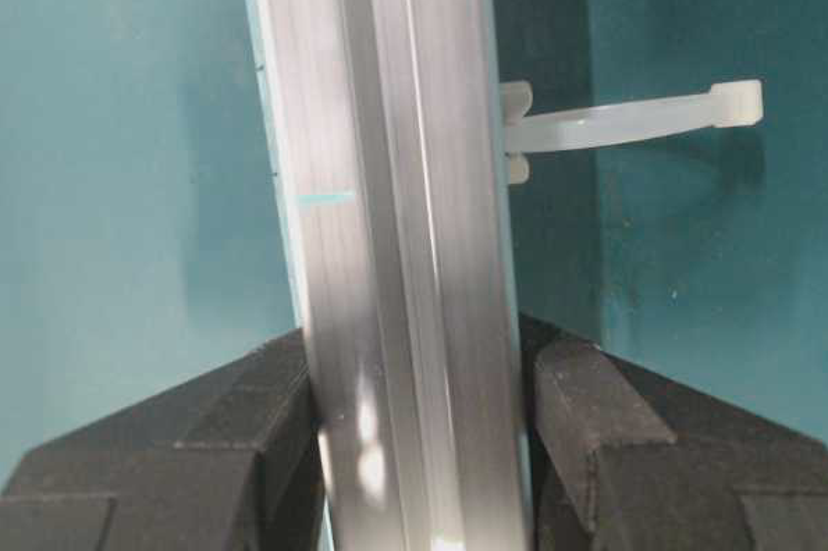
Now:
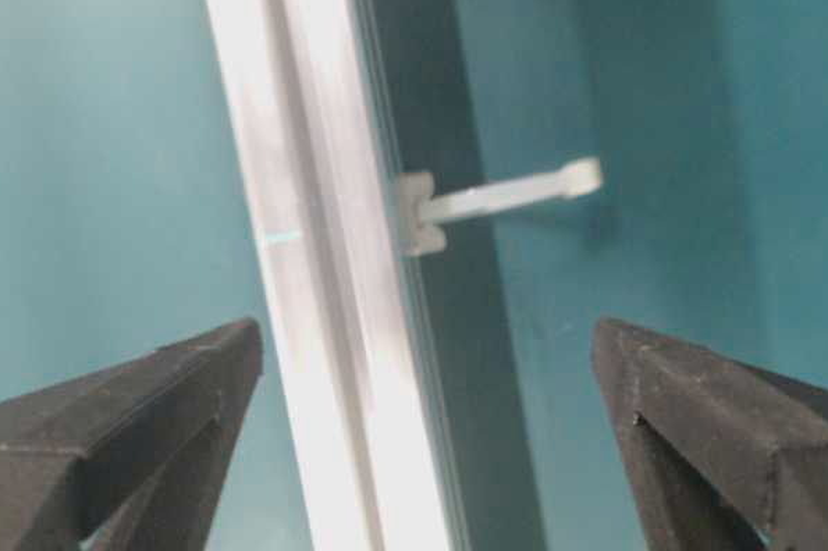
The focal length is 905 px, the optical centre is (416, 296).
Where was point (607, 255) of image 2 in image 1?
[744, 204]
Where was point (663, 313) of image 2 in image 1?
[803, 285]
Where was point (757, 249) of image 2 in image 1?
out of view
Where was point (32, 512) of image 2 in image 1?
on the gripper
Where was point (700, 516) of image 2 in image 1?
on the gripper
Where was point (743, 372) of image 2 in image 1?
on the gripper
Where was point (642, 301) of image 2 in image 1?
[779, 267]
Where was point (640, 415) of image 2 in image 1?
on the gripper
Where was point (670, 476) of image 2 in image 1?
on the gripper
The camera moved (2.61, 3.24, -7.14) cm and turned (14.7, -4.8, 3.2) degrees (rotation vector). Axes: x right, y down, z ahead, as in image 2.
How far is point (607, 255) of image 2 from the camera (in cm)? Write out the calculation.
Match in image 1: (744, 204)
Lens distortion: small
Without the rotation = (744, 204) rotated by (-14.7, 4.8, -3.2) degrees = (835, 417)
Parallax in x = 835 - 607 = 228 px
Pixels from centre = 835 - 416 = 419 px
Depth = (focal length * move right - pixels from centre * move ahead) / parallax = (905 * 2.61 - 419 * (-7.14)) / 228 = (2362.05 - (-2991.66)) / 228 = 5353.71 / 228 = 23.5 cm
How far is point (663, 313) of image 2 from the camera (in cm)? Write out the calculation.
Match in image 1: (803, 285)
Lens distortion: small
Without the rotation = (803, 285) rotated by (-14.7, 4.8, -3.2) degrees = (914, 500)
Parallax in x = 914 - 663 = 251 px
Pixels from centre = 914 - 416 = 498 px
Depth = (focal length * move right - pixels from centre * move ahead) / parallax = (905 * 2.61 - 498 * (-7.14)) / 251 = (2362.05 - (-3555.72)) / 251 = 5917.77 / 251 = 23.6 cm
